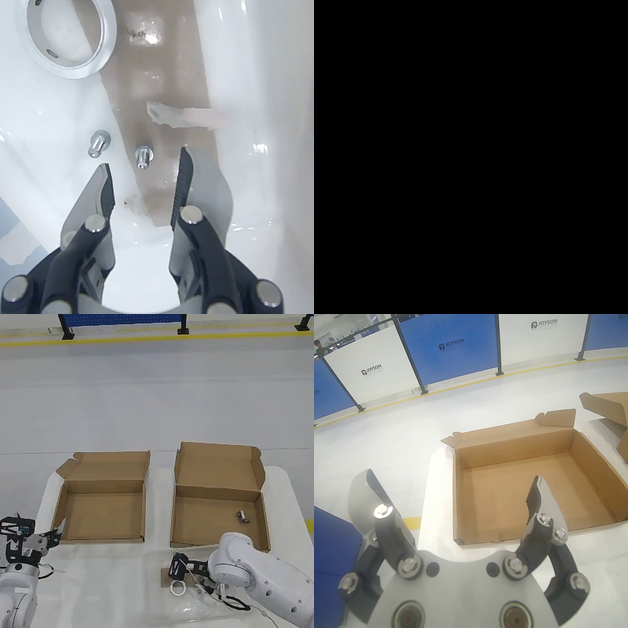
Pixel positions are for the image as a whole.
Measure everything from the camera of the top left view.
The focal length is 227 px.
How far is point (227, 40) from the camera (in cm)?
11.8
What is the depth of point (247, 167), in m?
0.16
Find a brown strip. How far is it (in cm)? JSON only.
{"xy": [158, 69], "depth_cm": 12.8}
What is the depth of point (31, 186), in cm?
18.4
